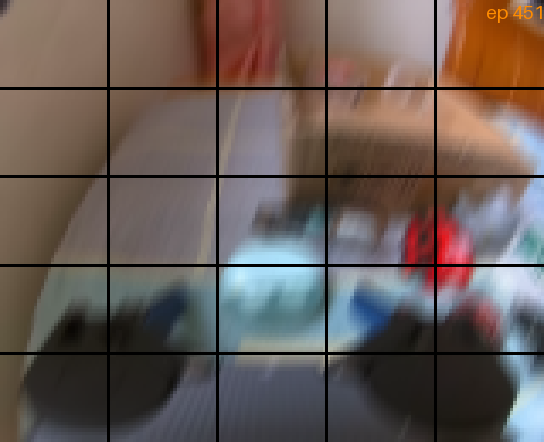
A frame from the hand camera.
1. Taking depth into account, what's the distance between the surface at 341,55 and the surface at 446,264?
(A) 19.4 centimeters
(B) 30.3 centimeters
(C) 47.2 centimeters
B
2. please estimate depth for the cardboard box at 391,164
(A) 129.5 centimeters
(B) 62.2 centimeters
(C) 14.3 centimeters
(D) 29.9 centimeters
C
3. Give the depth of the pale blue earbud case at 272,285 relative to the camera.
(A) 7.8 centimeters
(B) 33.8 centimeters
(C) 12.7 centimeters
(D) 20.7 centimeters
C
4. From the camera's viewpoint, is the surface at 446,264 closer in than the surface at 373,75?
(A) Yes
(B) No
A
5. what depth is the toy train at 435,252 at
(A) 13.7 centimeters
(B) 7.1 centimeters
A
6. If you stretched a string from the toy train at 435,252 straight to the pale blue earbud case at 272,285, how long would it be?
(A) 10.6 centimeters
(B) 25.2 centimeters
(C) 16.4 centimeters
A
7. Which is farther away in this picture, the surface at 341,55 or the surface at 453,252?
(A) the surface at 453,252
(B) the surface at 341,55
B
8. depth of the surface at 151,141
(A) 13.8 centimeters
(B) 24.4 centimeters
B
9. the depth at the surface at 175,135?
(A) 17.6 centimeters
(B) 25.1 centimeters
B
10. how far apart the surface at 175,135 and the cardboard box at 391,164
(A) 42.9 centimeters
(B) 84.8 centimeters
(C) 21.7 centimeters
C
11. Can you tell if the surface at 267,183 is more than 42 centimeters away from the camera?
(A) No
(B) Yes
A
